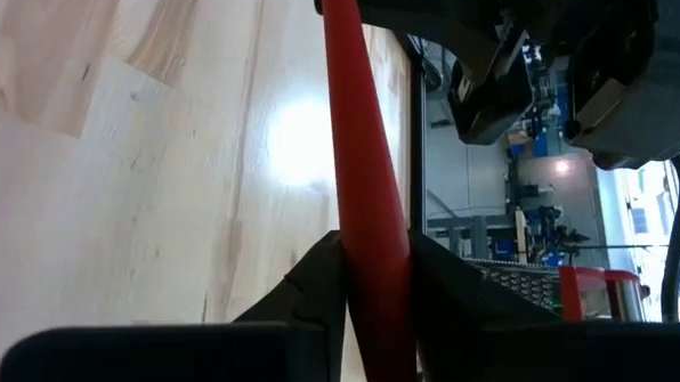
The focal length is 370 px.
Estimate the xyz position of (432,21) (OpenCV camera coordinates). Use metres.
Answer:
(0.040, -0.073, 0.158)

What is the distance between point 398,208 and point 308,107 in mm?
265

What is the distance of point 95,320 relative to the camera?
17.2cm

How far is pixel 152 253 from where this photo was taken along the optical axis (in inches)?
7.83

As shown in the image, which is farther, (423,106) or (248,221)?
(423,106)

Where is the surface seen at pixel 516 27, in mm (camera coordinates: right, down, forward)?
(78, -72, 161)

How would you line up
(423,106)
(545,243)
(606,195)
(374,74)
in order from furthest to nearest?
(606,195)
(545,243)
(423,106)
(374,74)

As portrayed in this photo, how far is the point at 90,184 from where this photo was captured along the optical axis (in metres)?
0.175

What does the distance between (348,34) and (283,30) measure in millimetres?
225

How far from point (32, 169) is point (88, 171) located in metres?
0.022

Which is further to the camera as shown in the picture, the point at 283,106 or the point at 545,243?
the point at 545,243

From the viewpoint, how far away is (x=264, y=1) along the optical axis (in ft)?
0.978

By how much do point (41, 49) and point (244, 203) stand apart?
13.7 centimetres

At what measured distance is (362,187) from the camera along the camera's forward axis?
93mm

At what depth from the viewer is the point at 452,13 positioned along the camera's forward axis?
155mm

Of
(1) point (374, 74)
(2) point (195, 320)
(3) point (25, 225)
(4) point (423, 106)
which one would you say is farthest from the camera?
(4) point (423, 106)

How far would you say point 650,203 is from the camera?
313.5 cm

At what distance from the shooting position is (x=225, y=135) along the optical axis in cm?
25.1

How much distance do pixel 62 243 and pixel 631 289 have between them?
455 mm

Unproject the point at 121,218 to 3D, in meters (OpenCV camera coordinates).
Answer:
(-0.109, 0.014, 0.187)

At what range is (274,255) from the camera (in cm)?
28.4

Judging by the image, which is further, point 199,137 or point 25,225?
point 199,137

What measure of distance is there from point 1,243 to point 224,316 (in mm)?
124
